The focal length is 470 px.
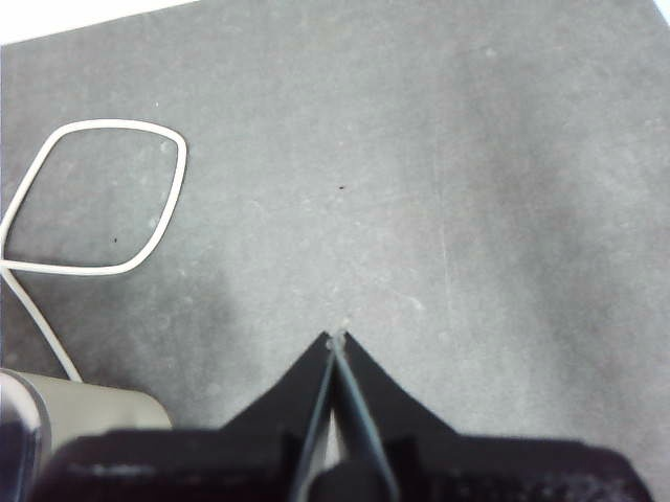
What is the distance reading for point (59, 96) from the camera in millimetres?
527

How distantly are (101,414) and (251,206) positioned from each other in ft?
0.769

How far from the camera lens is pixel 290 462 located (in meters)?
0.064

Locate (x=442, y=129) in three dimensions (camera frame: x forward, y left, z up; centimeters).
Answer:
(47.6, -10.0, 12.2)

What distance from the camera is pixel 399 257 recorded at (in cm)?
43.3

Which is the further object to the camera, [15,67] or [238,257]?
[15,67]

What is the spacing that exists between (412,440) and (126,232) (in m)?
0.459

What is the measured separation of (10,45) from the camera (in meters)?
0.561

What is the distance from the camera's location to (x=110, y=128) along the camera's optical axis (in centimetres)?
50.6

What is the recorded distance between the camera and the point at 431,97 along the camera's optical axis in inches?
19.32

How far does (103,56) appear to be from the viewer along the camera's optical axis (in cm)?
54.3

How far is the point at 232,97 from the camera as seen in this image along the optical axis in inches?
20.06

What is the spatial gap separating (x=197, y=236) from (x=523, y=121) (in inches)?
13.42

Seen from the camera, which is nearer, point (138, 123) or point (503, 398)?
point (503, 398)

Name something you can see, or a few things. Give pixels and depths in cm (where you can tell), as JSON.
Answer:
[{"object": "toaster", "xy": [72, 413], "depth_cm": 25.7}, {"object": "white power cord", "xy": [106, 124]}]

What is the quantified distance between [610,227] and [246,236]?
334 millimetres

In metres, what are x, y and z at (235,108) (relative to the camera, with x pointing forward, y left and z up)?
(0.504, 0.115, 0.151)

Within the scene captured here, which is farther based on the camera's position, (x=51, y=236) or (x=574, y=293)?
(x=51, y=236)
